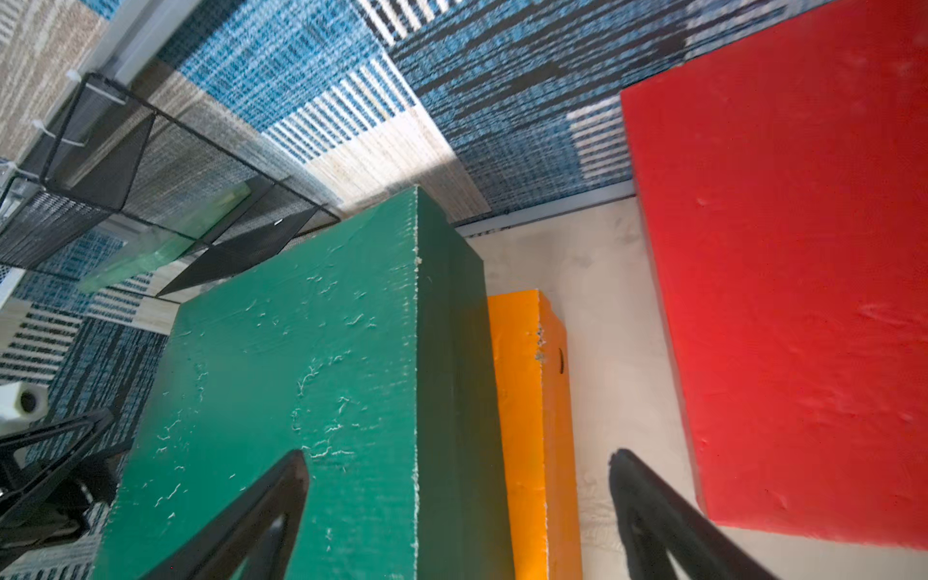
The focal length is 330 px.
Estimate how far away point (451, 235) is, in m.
0.262
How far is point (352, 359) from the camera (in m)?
0.212
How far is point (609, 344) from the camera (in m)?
0.355
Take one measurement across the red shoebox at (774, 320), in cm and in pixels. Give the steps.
True span ≈ 34.9 cm
Edges: (774, 26), (774, 532)
Span in the image = 532 − 26 = 506 px
